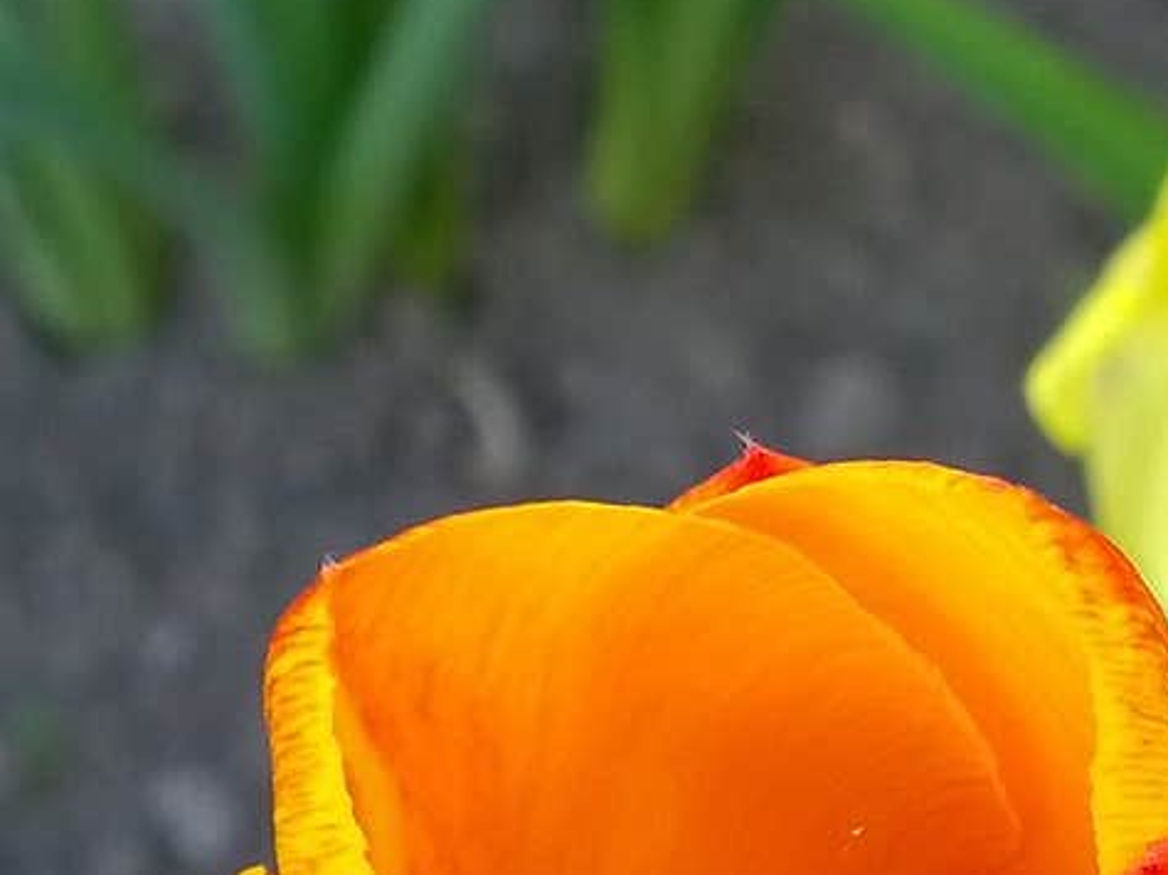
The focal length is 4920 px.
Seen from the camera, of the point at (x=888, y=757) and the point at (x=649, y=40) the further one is the point at (x=649, y=40).
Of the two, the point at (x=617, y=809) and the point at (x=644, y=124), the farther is the point at (x=644, y=124).
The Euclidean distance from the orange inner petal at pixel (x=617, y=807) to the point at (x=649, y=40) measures 13.2 inches.
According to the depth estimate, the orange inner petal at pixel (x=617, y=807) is 8.3 inches from the camera.
